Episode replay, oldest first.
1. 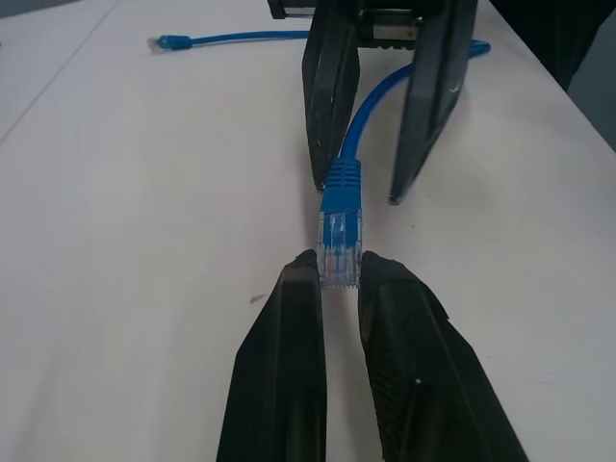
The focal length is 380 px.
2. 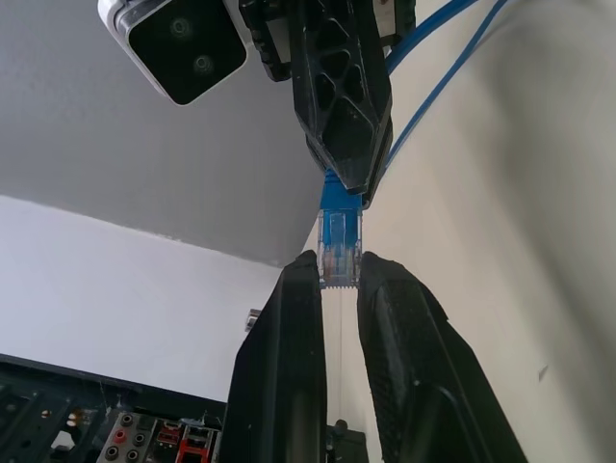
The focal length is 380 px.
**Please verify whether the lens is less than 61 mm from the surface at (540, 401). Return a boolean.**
false

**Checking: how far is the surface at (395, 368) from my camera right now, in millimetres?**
65 mm

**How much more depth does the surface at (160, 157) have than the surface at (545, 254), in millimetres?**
561 mm

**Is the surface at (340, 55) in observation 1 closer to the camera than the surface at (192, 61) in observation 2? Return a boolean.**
true

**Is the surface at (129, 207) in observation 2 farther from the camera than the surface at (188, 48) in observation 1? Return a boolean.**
true

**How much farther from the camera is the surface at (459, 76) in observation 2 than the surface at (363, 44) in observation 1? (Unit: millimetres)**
151 mm

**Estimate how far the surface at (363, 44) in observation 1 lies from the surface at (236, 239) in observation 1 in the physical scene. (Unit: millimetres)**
98 mm

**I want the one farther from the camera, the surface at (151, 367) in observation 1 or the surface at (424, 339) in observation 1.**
the surface at (151, 367) in observation 1

